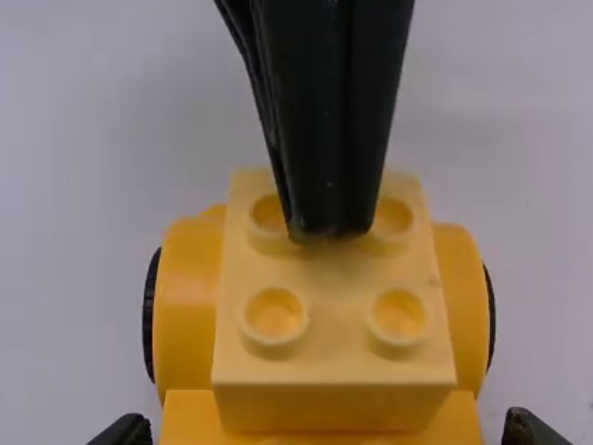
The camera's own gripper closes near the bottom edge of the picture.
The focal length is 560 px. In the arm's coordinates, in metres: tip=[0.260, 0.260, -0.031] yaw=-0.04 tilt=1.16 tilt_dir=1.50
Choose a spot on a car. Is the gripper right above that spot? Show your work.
Car: at (189, 304)
Where the gripper would land: (324, 444)
Offset right in the image: about -0.023 m
Offset up in the image: about 0.014 m
Image right, in the arm's axes = (cos(yaw), sin(yaw)) = (cos(-0.04), sin(-0.04)) = (0.999, -0.040)
Image up, in the arm's axes = (-sin(yaw), cos(yaw)) = (0.040, 0.999)
Move = offset right * image right + offset up * image up = -0.023 * (0.999, -0.040) + 0.014 * (0.040, 0.999) = (-0.022, 0.015) m
New position = tip + move = (0.260, 0.260) + (-0.022, 0.015) = (0.238, 0.275) m
Distance to move = sqrt((-0.022)^2 + 0.015^2) = 0.027 m
Lined up (within 0.02 m)? 0.027 >= 0.02, so no
